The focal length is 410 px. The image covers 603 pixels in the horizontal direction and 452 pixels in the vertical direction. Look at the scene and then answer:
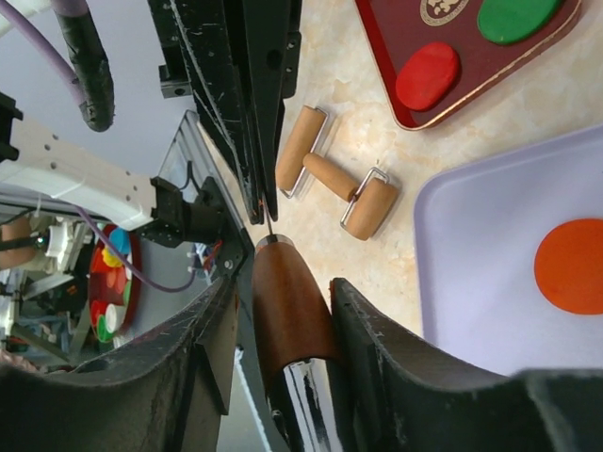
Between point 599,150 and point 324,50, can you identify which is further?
point 324,50

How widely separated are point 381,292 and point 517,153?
17.6 cm

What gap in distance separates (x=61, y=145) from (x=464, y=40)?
1.375 feet

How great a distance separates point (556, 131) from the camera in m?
0.302

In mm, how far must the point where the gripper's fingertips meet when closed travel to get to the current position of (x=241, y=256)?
457

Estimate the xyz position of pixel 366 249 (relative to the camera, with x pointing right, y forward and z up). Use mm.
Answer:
(68, 429, -24)

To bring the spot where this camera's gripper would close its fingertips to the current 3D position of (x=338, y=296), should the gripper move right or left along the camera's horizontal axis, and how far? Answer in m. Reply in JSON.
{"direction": "right", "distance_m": 0.018}

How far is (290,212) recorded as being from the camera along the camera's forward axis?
53.4 cm

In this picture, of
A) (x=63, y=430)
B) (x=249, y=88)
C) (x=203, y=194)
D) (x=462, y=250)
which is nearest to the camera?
(x=63, y=430)

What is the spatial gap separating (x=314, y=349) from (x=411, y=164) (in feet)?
1.059

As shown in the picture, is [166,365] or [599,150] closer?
[166,365]

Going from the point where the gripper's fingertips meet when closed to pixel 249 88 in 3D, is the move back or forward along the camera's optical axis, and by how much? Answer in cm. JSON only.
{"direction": "forward", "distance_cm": 4.3}

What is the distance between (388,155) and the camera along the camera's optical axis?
16.52 inches

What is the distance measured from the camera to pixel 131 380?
5.8 centimetres

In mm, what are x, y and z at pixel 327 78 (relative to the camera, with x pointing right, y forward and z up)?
(32, 511, 184)

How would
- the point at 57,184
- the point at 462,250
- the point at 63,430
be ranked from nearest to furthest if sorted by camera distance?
the point at 63,430
the point at 462,250
the point at 57,184

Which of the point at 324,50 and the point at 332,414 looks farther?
the point at 324,50

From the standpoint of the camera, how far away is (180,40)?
0.624 feet

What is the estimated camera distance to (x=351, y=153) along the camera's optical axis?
0.461 metres

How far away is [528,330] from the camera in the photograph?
296 mm

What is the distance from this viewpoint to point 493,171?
33.2cm

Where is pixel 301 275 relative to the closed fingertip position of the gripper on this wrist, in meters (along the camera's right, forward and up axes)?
(0.007, -0.004, 0.004)

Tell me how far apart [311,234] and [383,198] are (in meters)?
0.130

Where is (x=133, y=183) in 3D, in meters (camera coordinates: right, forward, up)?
(-0.218, 0.523, 0.055)

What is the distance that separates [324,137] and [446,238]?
0.693ft

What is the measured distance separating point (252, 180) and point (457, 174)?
21.5cm

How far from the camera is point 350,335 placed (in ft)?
0.329
